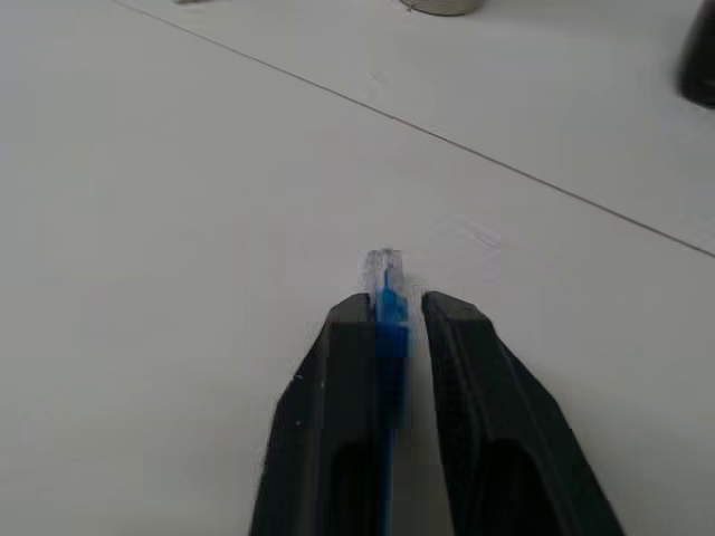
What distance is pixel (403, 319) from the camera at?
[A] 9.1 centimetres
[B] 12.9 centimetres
[A] 9.1 centimetres
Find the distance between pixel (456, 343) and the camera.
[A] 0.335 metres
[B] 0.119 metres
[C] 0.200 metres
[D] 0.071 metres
[D] 0.071 metres
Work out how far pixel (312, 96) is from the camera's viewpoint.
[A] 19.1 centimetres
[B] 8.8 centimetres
[A] 19.1 centimetres
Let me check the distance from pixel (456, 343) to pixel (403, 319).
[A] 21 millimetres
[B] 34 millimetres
[A] 21 millimetres
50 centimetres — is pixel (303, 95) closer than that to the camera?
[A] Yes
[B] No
[A] Yes
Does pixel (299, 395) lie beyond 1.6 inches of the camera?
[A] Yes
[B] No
[A] Yes
